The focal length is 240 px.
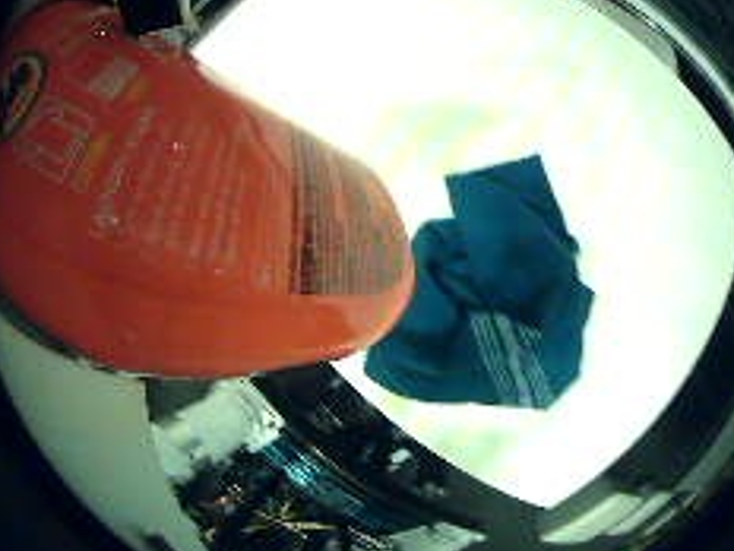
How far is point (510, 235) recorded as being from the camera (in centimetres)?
24.0

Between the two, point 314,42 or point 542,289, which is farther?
point 314,42

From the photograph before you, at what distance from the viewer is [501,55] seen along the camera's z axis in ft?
0.864

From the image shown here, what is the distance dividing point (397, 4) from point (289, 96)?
35.3cm

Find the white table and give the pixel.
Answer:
[495,64]

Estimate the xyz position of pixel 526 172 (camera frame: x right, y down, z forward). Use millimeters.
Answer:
(236, -140, 276)

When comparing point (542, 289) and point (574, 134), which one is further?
point (574, 134)

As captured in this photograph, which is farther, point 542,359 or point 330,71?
point 330,71

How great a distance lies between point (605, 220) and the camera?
24.9 cm

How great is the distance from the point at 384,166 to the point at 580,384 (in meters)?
0.492

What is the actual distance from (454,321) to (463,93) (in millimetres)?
364

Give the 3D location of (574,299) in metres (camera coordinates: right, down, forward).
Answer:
(0.232, 0.044, 0.216)

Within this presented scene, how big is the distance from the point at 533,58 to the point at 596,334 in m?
0.508

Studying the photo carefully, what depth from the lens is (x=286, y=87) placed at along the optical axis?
411 millimetres

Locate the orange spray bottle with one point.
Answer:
(166, 191)

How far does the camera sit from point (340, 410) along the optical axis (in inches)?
17.48

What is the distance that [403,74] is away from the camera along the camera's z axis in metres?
0.327

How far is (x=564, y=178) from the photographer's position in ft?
0.871

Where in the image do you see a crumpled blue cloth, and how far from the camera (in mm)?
(495, 286), 250 mm

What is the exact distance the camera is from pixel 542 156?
10.70 inches
